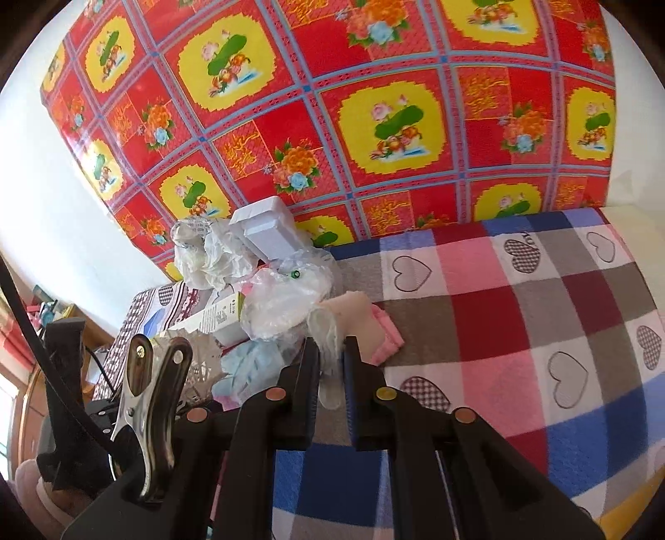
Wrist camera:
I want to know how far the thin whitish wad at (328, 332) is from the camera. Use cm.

Approx. 12.1 centimeters.

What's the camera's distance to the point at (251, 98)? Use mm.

Approx. 222 millimeters.

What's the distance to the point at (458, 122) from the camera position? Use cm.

Approx. 22.1 centimeters.

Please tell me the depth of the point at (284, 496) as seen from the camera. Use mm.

Approx. 173 millimeters.

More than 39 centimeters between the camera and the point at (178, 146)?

No.

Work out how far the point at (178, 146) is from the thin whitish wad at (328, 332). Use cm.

Approx. 31.9 centimeters.

